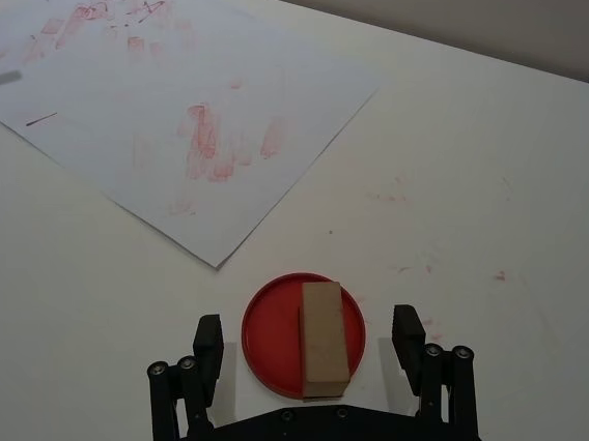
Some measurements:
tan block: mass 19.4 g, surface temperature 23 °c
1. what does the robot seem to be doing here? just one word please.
stamping
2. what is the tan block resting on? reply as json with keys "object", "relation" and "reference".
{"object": "tan block", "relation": "on", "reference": "round red dish"}
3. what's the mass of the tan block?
the tan block has a mass of 19.4 g.
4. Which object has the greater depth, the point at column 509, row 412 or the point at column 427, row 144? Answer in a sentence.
From the camera's viewpoint, the farther of the point at column 509, row 412 and the point at column 427, row 144 is the point at column 427, row 144.
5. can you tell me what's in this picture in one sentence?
a black two-fingered gripper is over a white table, with a tan block on a round red dish between its fingers and a sheet of white paper with red smudges further away.
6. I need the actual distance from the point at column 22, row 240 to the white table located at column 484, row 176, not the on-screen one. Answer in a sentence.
The distance separating the point at column 22, row 240 and the white table located at column 484, row 176 is roughly 0.295 meters.
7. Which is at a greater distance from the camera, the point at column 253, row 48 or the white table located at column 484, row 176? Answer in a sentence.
Checking the point at column 253, row 48 against the white table located at column 484, row 176, the farther from the camera turns out to be the point at column 253, row 48.
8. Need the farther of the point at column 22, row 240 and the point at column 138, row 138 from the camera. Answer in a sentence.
Of the two, the point at column 22, row 240 and the point at column 138, row 138, the farther is the point at column 138, row 138.
